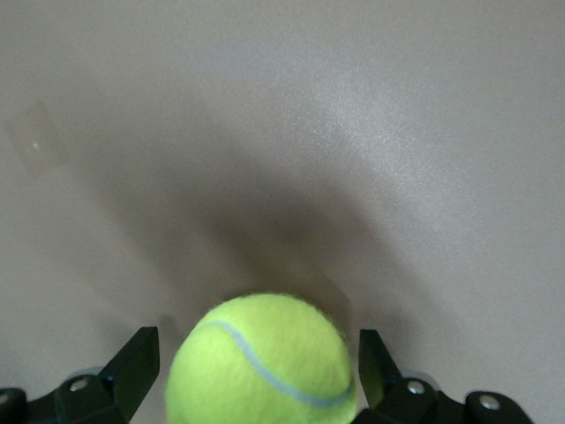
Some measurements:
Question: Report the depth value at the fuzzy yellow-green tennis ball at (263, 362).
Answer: That's 11.6 cm.

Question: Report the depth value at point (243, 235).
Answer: That's 15.0 cm.

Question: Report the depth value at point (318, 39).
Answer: That's 13.8 cm.

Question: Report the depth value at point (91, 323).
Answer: That's 16.1 cm.

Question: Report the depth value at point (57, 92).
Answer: That's 14.8 cm.

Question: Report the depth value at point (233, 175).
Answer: That's 14.7 cm.

